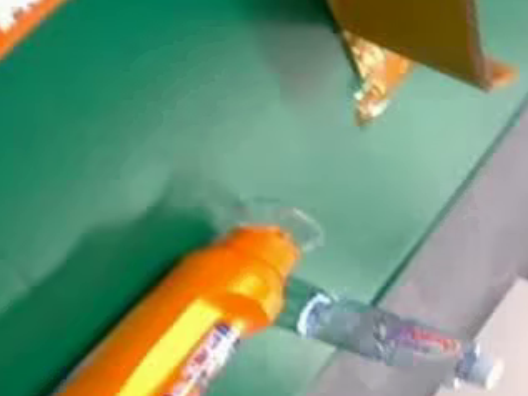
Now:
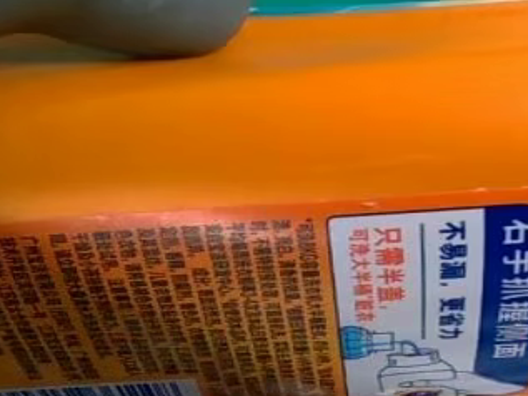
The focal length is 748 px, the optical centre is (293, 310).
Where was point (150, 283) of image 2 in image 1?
moved
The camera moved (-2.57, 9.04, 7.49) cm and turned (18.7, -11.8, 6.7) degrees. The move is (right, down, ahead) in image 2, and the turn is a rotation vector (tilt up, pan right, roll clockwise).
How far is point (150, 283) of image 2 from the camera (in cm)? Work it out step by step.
In image 1: it moved, so can't triangulate
Depth by eye ≈ 10.6 cm
